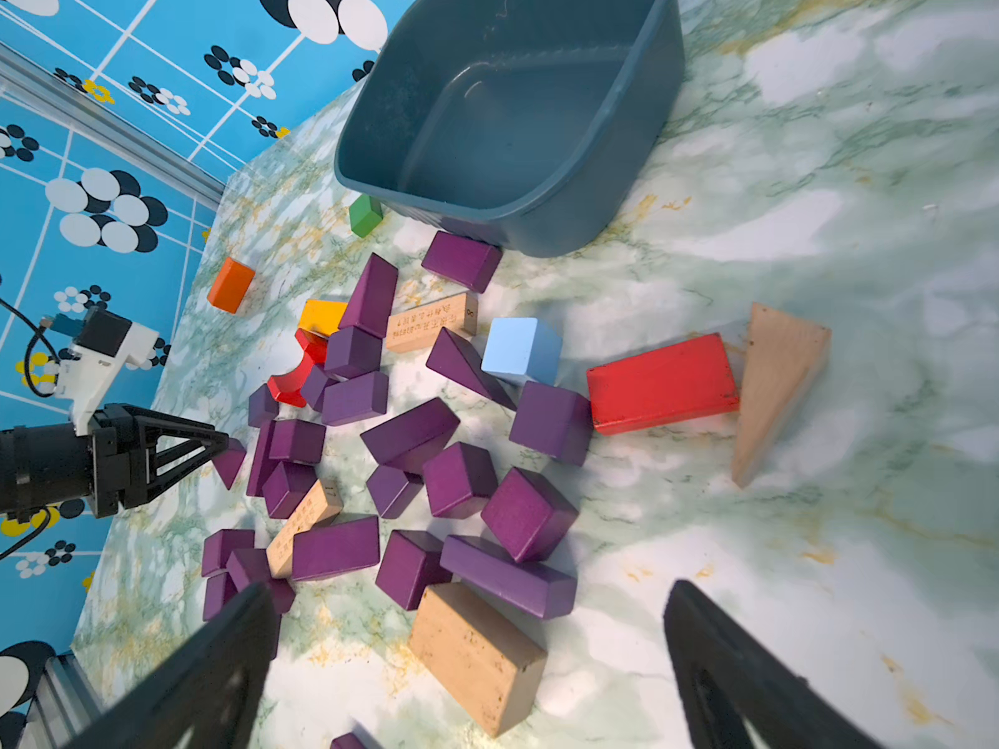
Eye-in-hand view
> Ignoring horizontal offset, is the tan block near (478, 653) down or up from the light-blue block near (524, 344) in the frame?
down
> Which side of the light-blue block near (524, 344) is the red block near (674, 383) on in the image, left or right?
right
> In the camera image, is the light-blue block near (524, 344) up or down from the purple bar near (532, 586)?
up
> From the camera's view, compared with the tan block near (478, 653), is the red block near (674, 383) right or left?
right
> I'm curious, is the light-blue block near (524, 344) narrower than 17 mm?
No
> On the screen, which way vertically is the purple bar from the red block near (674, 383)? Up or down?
down
